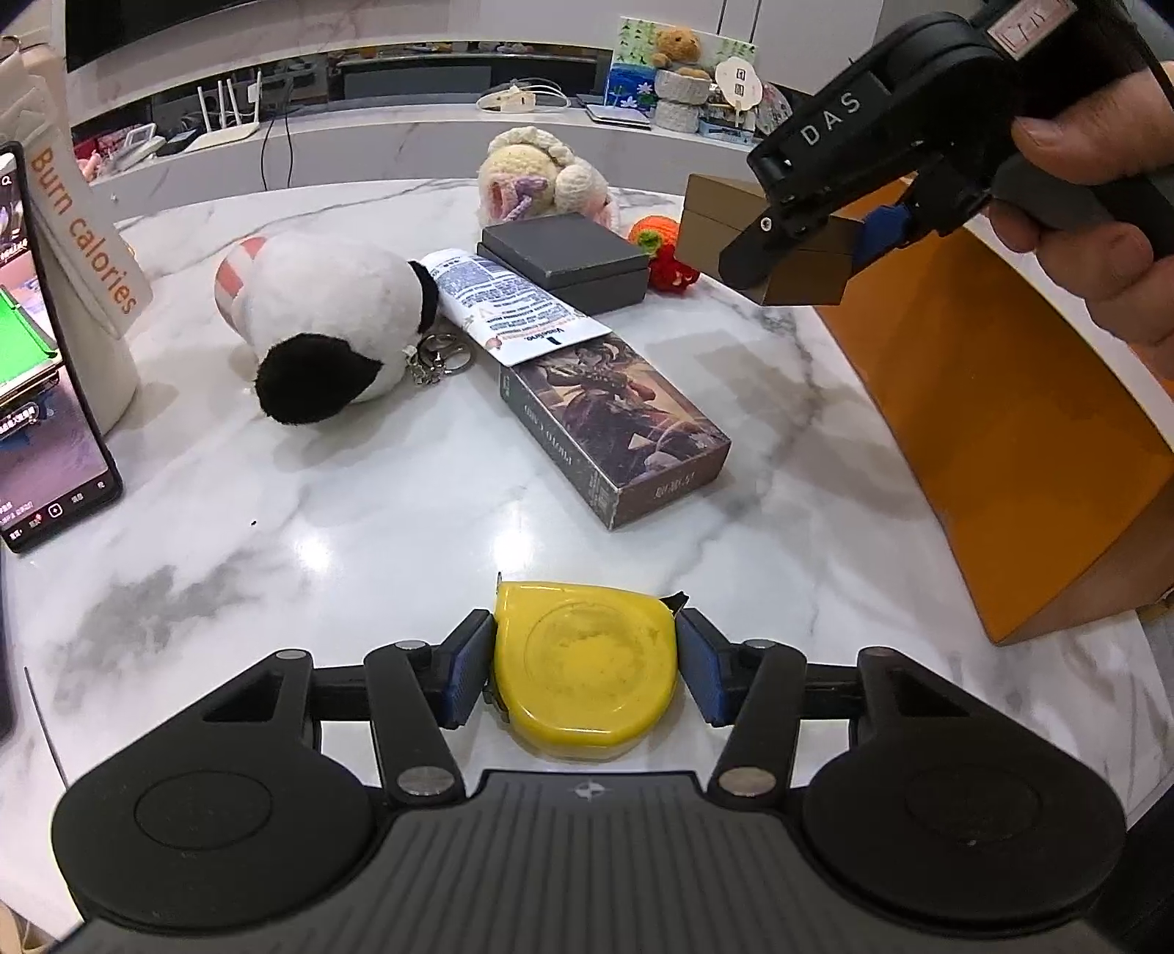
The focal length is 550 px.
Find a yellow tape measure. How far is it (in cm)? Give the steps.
Location: (585, 663)
Edge pixels: (492, 665), (679, 680)
Size in pixels = √((679 − 492)² + (680 − 665)²) = 188 px
True size ≈ 4.7 cm
Depth = focal length × true size / size in pixels = 550 × 4.7 / 188 = 13.8 cm
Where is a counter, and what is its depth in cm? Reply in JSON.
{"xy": [351, 528], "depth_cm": 18.7}
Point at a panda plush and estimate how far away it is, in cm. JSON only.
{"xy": [323, 330], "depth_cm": 18.0}
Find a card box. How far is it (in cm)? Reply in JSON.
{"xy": [616, 434], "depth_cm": 20.1}
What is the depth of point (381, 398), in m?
0.23
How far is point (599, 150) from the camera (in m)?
1.12
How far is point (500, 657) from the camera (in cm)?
13.1
